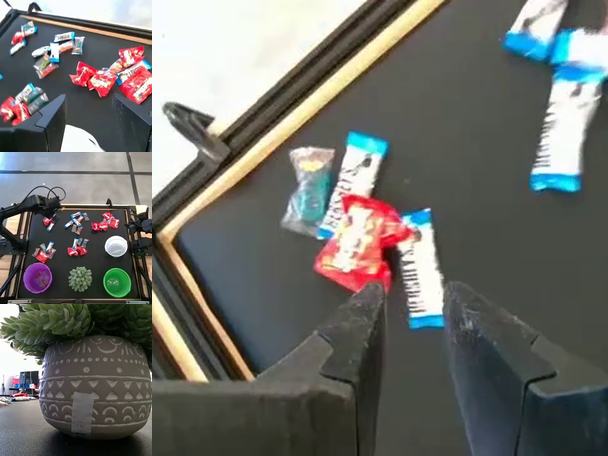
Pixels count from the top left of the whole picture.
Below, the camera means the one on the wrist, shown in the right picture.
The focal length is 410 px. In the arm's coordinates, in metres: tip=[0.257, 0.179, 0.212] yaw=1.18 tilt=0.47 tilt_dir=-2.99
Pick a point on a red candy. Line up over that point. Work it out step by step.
Red candy: at (358, 241)
Spot straight below the gripper: (466, 269)
Gap right in the image ~ -0.083 m
Gap up in the image ~ 0.022 m
Image right, in the arm's axes = (cos(yaw), sin(yaw)) = (cos(1.18), sin(1.18)) = (0.381, 0.925)
Image up, in the arm's axes = (-sin(yaw), cos(yaw)) = (-0.925, 0.381)
Move = gap right * image right + gap up * image up = -0.083 * (0.381, 0.925) + 0.022 * (-0.925, 0.381) = (-0.052, -0.068) m
Target = tip + move = (0.257, 0.179) + (-0.052, -0.068) = (0.205, 0.111) m
Distance to move = sqrt((-0.052)**2 + (-0.068)**2) = 0.086 m
Lined up already (within 0.02 m)? 0.086 >= 0.02, so no
